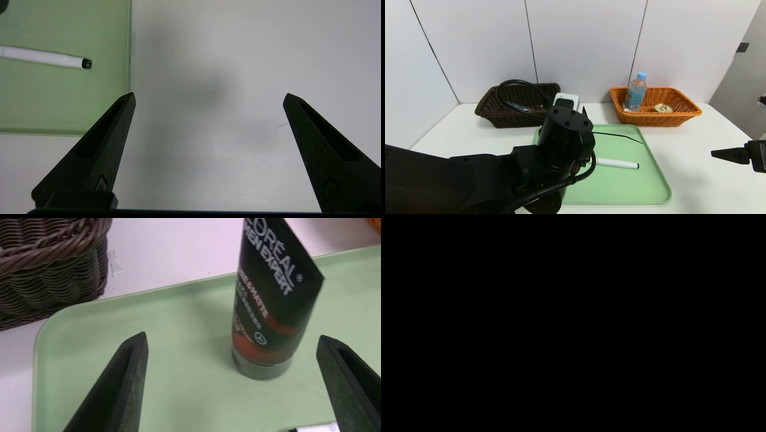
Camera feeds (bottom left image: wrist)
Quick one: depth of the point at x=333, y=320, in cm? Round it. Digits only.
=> 28
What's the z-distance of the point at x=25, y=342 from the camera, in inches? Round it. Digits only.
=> 12
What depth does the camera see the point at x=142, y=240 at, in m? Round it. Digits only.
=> 0.36
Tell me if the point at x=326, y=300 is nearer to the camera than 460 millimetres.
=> yes
